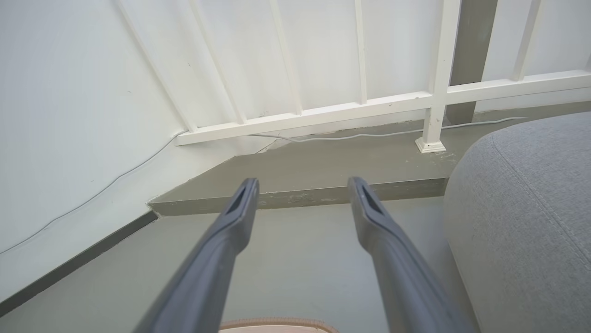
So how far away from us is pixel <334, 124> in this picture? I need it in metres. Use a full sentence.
Seen from the camera, pixel <334, 124> lies at a depth of 0.898 m.
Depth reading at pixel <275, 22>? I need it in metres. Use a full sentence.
The camera depth at pixel <275, 22> is 0.549 m.
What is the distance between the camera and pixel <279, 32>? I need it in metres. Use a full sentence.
The camera sees pixel <279, 32> at a depth of 0.563 m.
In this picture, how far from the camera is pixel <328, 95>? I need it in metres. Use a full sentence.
Pixel <328, 95> sits 0.887 m from the camera.
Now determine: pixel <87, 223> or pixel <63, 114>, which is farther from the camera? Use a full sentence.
Of pixel <87, 223> and pixel <63, 114>, the one with the larger depth is pixel <87, 223>.
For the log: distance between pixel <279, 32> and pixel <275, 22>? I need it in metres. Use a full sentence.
Pixel <275, 22> lies at a distance from pixel <279, 32> of about 0.024 m.
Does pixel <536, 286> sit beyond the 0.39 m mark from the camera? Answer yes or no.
no
